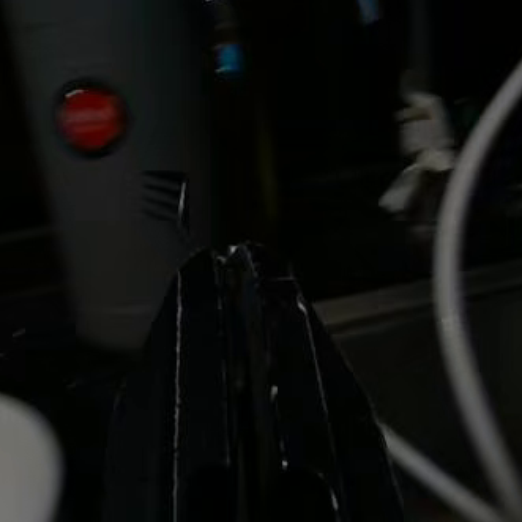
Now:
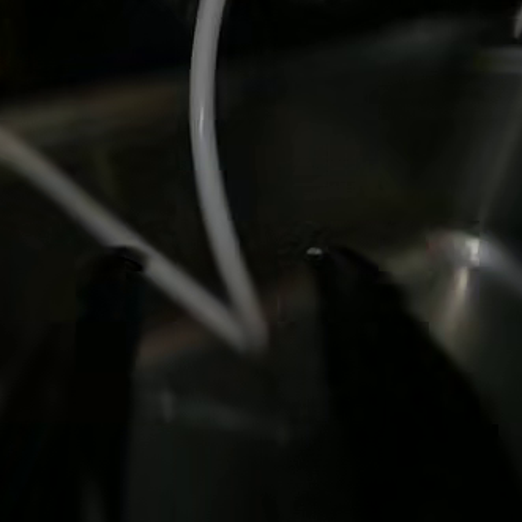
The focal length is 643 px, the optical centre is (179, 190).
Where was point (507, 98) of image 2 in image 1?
out of view
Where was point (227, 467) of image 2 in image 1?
out of view
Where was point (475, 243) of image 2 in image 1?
out of view
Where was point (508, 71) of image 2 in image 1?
out of view
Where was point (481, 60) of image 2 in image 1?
out of view
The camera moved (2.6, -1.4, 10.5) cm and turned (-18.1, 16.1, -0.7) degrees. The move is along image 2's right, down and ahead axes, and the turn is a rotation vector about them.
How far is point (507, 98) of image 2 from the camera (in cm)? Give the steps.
In image 1: out of view, so can't triangulate
Depth ≈ 44.7 cm
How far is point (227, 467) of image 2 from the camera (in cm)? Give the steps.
In image 1: out of view, so can't triangulate
Depth ≈ 35.5 cm
